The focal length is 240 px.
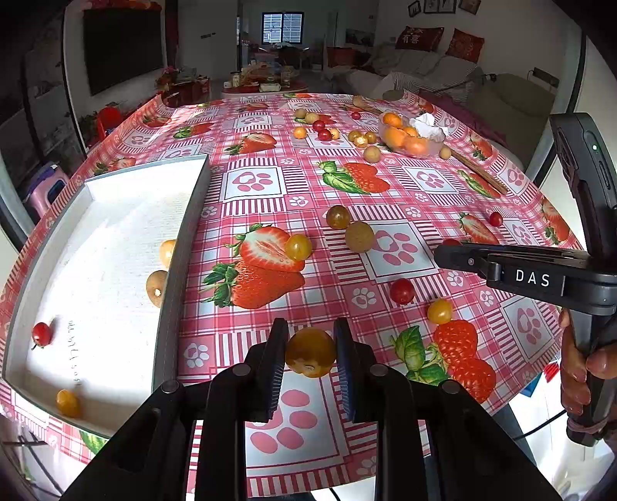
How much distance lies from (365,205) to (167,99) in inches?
127.36

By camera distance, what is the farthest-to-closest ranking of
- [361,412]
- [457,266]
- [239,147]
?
[239,147]
[457,266]
[361,412]

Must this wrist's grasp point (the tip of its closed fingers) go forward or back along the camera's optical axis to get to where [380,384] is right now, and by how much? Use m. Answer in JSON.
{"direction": "back", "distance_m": 0.061}

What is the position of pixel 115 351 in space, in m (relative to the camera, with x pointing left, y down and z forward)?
(0.146, 0.066, 0.124)

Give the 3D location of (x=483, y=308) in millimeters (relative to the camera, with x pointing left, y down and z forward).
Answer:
(-161, 42, 176)

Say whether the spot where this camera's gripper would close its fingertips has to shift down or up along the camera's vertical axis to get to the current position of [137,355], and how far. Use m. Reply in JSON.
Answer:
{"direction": "down", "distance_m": 0.031}

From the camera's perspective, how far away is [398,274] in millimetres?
194

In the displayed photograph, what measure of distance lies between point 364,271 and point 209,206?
0.564 feet

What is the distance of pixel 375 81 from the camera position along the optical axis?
5.344 ft

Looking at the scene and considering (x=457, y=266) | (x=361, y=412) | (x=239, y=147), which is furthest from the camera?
(x=239, y=147)

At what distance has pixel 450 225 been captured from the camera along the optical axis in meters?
0.25

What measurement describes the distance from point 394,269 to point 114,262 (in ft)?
0.86

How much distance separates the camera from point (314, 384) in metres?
0.14

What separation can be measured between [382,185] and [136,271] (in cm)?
28.8

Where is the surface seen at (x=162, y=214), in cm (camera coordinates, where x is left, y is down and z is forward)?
(16.0, -5.3, 21.7)

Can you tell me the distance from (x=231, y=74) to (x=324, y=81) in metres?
2.20

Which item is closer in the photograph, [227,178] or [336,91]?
[227,178]

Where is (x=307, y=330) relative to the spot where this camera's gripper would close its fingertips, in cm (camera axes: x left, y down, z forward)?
(0.2, -0.3, -1.9)

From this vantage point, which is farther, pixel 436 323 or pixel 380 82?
pixel 380 82

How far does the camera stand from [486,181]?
0.35 m

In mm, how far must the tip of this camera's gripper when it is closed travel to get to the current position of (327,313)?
40

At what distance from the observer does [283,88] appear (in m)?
1.48

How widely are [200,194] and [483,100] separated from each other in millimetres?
1879

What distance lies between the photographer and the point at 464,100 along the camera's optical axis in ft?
3.88

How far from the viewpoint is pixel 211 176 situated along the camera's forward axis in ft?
0.86

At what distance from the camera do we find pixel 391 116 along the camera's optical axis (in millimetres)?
344
